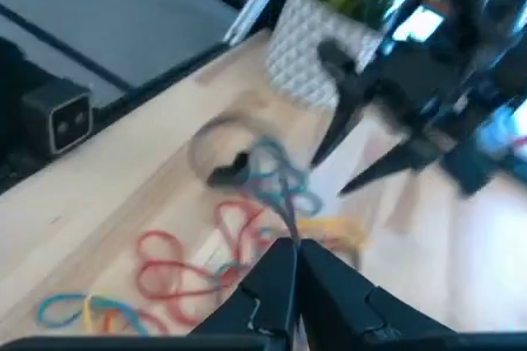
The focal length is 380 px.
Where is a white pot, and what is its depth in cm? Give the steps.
Position in the image: (310, 24)
Opposite edges: (287, 94), (337, 13)
Size in the image = √((337 - 287)² + (94 - 13)²) = 95 px
True size ≈ 11.6 cm
Depth = focal length · true size / size in the image = 380 · 11.6 / 95 = 46.4 cm
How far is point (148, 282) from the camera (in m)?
0.275
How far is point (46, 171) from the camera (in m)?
0.303
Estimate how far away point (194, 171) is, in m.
0.362
